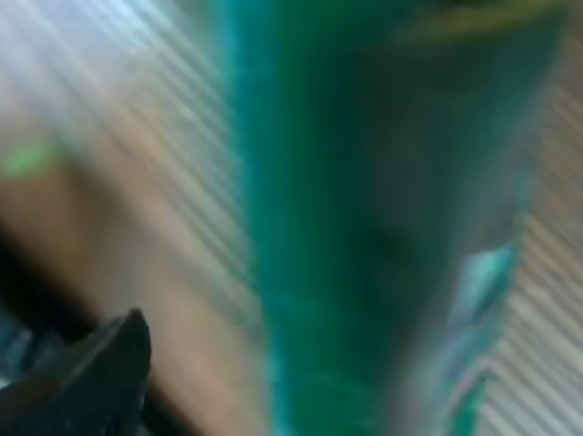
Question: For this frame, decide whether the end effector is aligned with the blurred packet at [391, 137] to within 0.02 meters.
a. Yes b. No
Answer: a

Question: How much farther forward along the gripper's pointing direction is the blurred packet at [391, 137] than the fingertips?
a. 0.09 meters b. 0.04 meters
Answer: a

